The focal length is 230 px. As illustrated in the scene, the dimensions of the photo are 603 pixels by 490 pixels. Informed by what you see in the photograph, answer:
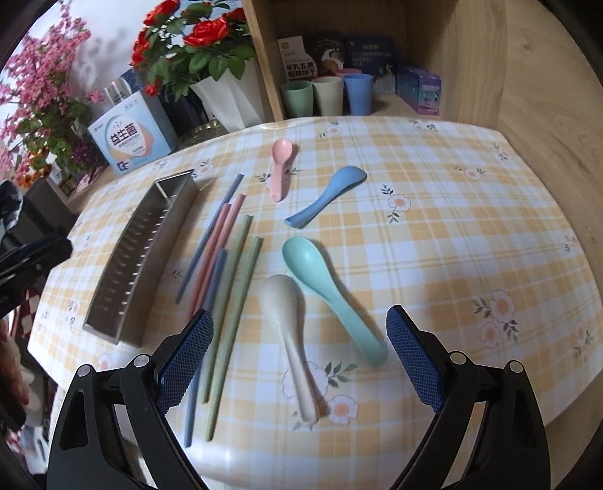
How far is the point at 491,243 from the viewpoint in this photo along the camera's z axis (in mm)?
210

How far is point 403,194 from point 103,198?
740 mm

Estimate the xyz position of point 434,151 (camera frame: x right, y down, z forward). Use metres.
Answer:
(0.239, -0.172, 0.329)

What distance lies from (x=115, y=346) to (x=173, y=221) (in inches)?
7.67

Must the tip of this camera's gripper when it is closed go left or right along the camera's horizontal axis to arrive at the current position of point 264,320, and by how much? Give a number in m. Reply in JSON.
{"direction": "left", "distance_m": 0.033}

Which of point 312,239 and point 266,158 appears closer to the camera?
point 312,239

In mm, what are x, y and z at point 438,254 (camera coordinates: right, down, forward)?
(152, 5, 218)

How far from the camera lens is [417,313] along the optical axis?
18.7cm

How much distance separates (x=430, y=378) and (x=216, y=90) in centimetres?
53.0

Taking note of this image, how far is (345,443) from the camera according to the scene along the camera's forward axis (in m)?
0.135

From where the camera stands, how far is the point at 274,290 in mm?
227

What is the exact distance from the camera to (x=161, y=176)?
0.448 meters

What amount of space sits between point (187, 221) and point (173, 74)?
317 mm

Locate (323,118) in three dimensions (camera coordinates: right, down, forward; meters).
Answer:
(0.054, -0.274, 0.429)

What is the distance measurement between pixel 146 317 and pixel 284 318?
0.175 metres

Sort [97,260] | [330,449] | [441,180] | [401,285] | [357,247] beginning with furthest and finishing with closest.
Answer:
[97,260]
[441,180]
[357,247]
[401,285]
[330,449]

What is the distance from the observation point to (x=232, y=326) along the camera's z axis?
214 mm

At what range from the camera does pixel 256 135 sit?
432 mm

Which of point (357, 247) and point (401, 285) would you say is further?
point (357, 247)

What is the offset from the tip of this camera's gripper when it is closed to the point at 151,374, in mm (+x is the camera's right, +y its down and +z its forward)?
(-53, 7, -68)

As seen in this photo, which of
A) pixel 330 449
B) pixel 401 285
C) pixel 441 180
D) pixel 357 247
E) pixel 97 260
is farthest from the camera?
pixel 97 260

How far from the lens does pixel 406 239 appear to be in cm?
23.7

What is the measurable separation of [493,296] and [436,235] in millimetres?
98

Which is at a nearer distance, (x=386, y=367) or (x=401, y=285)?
(x=386, y=367)

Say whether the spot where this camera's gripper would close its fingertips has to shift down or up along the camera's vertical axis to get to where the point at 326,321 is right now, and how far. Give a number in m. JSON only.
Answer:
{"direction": "down", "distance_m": 0.028}

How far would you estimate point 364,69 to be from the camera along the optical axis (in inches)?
20.64

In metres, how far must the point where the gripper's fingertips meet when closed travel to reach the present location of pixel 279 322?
0.085
